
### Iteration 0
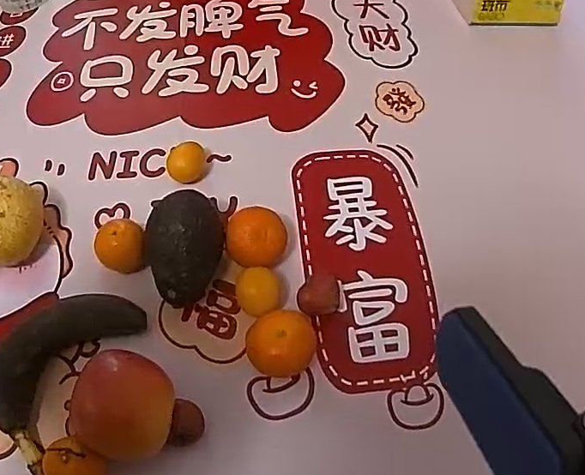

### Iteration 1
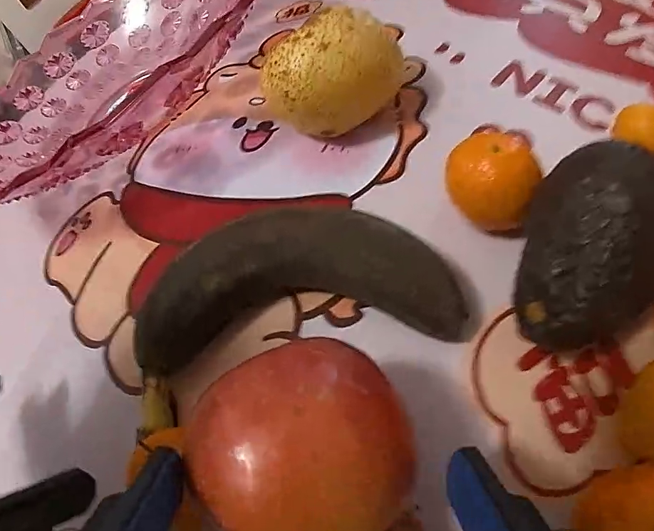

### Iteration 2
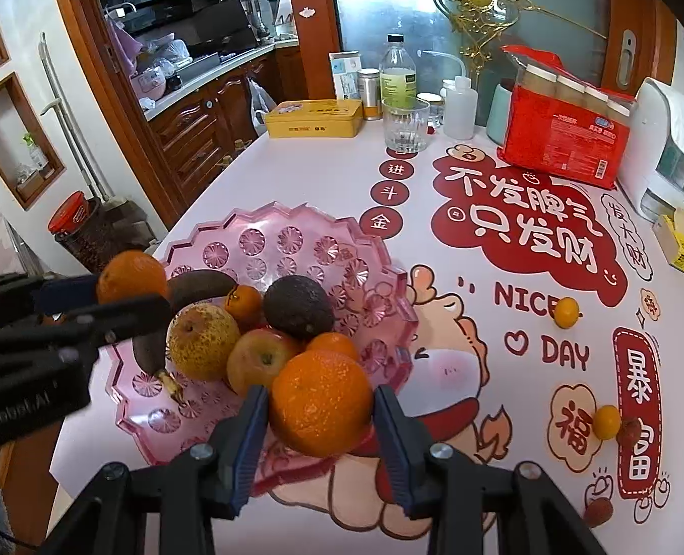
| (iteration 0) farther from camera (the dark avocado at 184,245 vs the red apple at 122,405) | the dark avocado |
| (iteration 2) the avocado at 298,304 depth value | 24 centimetres |
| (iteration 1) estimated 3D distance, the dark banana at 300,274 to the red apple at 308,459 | 9 centimetres |
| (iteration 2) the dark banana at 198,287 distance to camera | 28 centimetres |
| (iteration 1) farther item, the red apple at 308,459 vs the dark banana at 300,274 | the dark banana |
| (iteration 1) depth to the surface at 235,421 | 9 centimetres |
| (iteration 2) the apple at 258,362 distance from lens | 22 centimetres |
